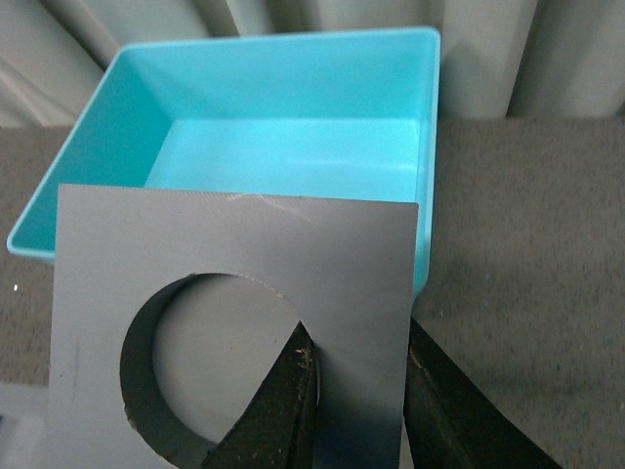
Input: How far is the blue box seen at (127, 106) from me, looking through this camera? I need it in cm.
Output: Around 41.1 cm
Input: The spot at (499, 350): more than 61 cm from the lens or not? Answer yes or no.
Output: No
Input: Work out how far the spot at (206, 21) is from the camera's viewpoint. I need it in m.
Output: Around 0.380 m
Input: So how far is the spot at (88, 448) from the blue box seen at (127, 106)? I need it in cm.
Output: Around 39.7 cm
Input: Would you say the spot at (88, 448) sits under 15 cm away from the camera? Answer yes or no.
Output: Yes
